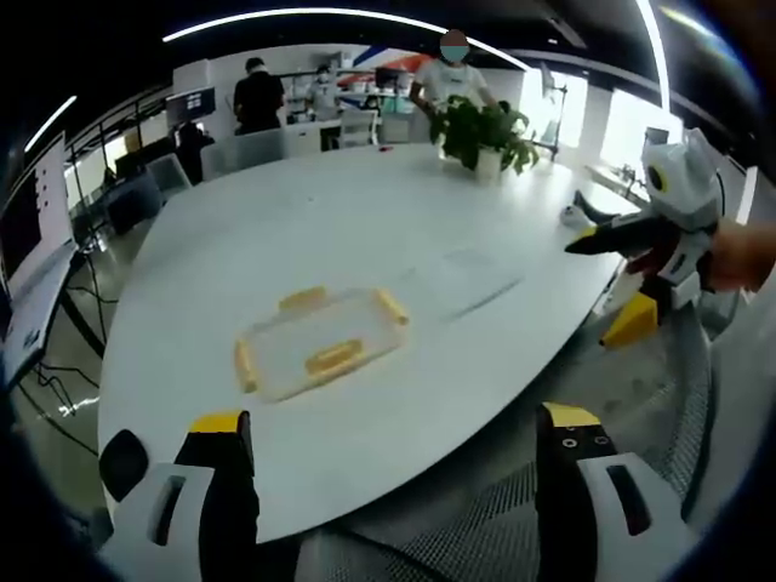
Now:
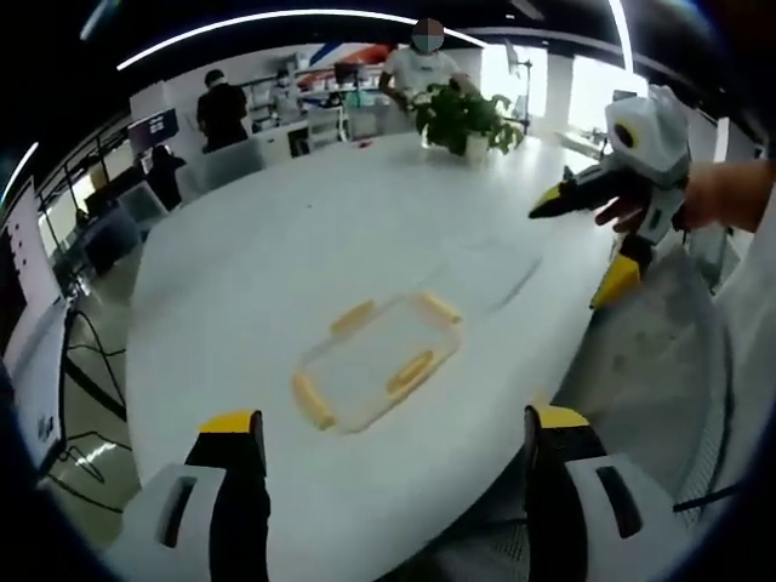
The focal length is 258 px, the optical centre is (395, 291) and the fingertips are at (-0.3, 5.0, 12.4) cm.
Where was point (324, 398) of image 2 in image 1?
[254, 366]
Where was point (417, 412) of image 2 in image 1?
[335, 398]
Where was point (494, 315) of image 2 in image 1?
[448, 324]
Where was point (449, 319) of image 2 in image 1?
[395, 318]
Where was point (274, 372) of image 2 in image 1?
[225, 337]
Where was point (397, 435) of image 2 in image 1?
[308, 414]
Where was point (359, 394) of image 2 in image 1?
[287, 369]
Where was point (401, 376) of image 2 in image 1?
[321, 358]
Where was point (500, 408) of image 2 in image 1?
[430, 413]
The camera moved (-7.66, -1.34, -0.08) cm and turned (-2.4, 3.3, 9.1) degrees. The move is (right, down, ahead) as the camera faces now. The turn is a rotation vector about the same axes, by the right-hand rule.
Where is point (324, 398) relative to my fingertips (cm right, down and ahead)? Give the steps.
In image 1: (254, 366)
Lens distortion: too large to triangulate
Estimated depth ≈ 24.2 cm
Right of the camera ≈ -7.3 cm
Down from the camera ≈ 11.0 cm
Offset = (right, down, depth) − fingertips = (-7.3, 11.0, 24.2) − (-0.3, 5.0, 12.4) = (-7.0, 6.0, 11.8) cm
Between the fingers? no
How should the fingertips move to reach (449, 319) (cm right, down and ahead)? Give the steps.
In image 1: (395, 318)
Lens distortion: small
Without the rotation = (395, 318) rotated by (2.4, -3.3, -9.1) degrees = (384, 308)
Shift in x = 384 − 449 = -65 px
Pixels from centre = 384 − 395 = -11 px
Depth = (focal length × move right − pixels from centre × move ahead) / shift = (258 × (-7.66) − (-11) × (-0.08)) / (-65) = (-1976.28 − 0.88) / (-65) = -1977.16 / (-65) = 30.4 cm
Right of the camera = (x − centre x) × depth / focal length = (449 − 395) × 30.4 / 258 = 6.4 cm
Down from the camera = (y − centre y) × depth / focal length = (319 − 291) × 30.4 / 258 = 3.3 cm
Offset = (right, down, depth) − fingertips = (6.4, 3.3, 30.4) − (-0.3, 5.0, 12.4) = (6.7, -1.7, 18.0) cm
Between the fingers? no
